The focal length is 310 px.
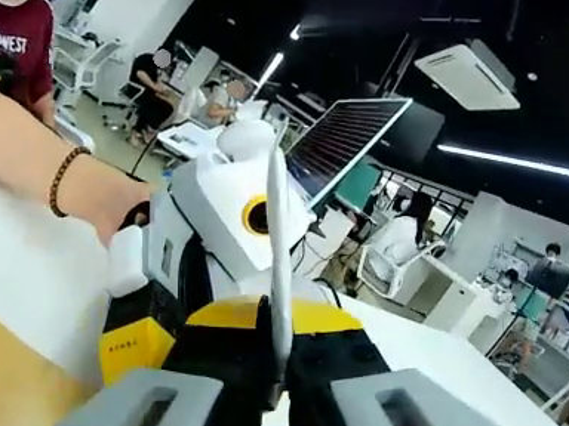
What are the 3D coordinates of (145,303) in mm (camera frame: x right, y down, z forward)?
(-53, 37, 111)

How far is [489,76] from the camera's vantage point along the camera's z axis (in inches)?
96.25

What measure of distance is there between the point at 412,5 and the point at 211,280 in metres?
0.592

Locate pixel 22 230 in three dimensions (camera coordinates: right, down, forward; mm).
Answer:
(-239, 27, 216)

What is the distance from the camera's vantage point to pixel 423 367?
18.74 inches

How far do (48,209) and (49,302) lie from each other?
0.139 metres

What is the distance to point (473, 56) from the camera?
93.31 inches

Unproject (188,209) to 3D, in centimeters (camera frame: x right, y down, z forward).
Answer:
(-5.4, -0.1, 17.2)

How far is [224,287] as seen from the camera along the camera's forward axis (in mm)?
190

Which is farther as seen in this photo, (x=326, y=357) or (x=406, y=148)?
(x=406, y=148)

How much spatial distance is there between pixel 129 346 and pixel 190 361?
0.042 metres

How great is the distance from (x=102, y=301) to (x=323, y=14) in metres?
0.820

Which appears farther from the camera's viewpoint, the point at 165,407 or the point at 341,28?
the point at 341,28

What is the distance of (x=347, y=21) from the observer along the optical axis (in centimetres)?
62.2

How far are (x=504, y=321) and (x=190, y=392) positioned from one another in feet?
12.999

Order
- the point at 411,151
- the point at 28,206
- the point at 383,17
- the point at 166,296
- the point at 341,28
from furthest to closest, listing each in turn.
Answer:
the point at 411,151 → the point at 341,28 → the point at 383,17 → the point at 28,206 → the point at 166,296

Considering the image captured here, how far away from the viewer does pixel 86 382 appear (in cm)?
15.0

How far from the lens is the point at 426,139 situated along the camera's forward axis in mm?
1892

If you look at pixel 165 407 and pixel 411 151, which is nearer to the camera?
pixel 165 407

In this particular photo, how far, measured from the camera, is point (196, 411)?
0.181 feet

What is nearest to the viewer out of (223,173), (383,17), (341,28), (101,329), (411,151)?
(223,173)

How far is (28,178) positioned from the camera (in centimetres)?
22.1

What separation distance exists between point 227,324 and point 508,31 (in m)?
0.509
